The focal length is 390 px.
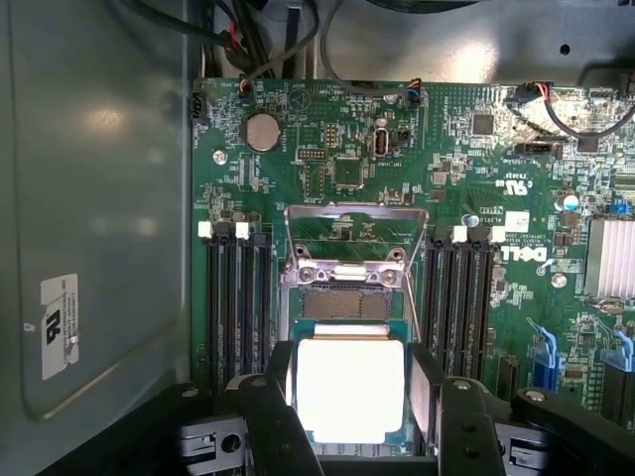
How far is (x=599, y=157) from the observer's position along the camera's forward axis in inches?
8.37

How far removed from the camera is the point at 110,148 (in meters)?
0.146

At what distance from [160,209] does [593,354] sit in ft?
0.830

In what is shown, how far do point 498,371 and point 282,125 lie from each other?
0.619 ft

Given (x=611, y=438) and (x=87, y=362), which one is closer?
(x=611, y=438)

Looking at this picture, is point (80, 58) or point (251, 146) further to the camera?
point (251, 146)

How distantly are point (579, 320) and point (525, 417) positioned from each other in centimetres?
15.8

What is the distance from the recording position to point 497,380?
0.227 metres

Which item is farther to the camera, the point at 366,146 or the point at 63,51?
the point at 366,146

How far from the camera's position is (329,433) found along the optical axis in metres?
0.138

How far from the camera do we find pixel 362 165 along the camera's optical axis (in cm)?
21.8

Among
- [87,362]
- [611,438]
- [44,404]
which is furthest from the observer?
[87,362]

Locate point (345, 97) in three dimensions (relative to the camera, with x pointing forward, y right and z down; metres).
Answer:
(0.215, 0.016, -0.080)

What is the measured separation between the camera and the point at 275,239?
8.81 inches

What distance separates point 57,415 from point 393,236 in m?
0.170

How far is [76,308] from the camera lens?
0.129 m

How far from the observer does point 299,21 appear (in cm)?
22.9

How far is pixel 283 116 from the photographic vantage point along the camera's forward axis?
0.714 ft

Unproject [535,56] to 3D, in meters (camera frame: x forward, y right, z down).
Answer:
(0.221, 0.125, -0.107)

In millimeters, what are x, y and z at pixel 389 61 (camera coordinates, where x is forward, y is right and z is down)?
(224, 42, -104)

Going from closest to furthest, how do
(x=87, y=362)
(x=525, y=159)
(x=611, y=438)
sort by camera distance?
(x=611, y=438), (x=87, y=362), (x=525, y=159)

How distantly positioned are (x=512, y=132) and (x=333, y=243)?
0.116 metres

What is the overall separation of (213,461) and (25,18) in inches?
5.02
